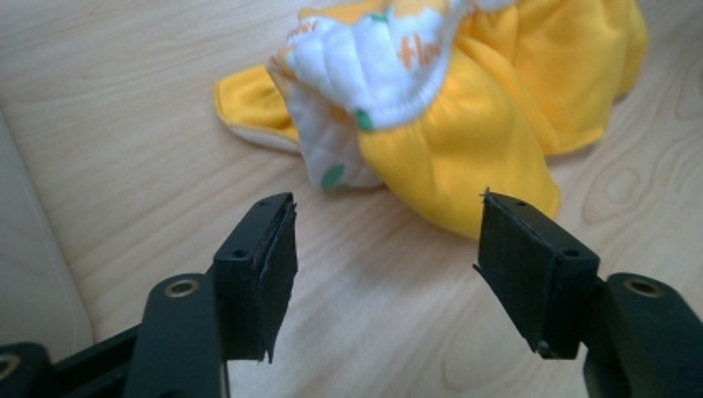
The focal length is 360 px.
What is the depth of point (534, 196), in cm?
13.6
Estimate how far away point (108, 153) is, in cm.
17.4
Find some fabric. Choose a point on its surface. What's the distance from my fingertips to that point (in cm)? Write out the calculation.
Where the fingertips would meet: pixel (382, 223), depth ≈ 11.4 cm
Fabric: pixel (440, 90), depth ≈ 12.1 cm
Ahead = object depth - fingertip depth = 12.1 - 11.4 = 0.7 cm
Right of the fingertips ≈ 2.0 cm
Down from the fingertips ≈ -4.4 cm
Total distance = √(ahead² + right² + down²) = √(0.7² + 2.0² + (-4.4)²) = 4.9 cm
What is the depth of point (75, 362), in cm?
6.0
